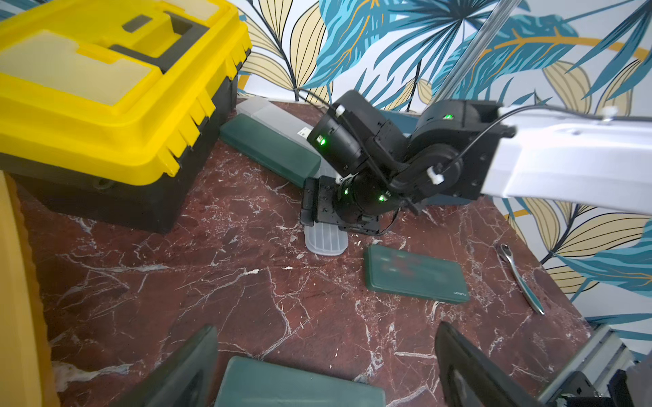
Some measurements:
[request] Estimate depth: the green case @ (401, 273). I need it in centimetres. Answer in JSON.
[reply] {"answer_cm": 39.8}
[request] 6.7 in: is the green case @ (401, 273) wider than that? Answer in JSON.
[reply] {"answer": false}
